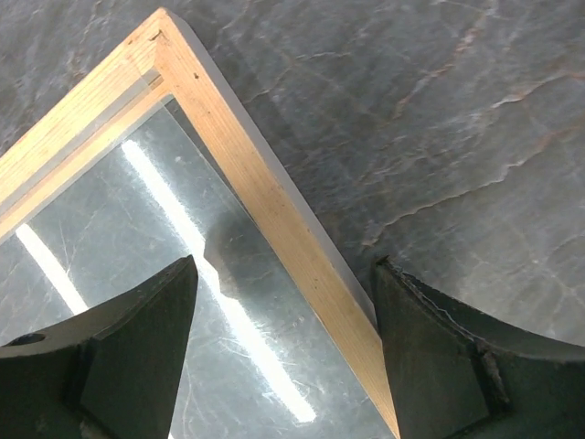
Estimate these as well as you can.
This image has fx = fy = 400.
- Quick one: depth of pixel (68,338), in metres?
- roughly 0.07 metres
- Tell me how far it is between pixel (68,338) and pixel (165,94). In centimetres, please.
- roughly 11 centimetres
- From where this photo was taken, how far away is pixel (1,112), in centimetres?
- roughly 18 centimetres
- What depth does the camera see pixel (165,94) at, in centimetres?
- roughly 16 centimetres
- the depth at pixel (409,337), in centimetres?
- roughly 10 centimetres
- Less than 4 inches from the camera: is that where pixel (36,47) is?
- no
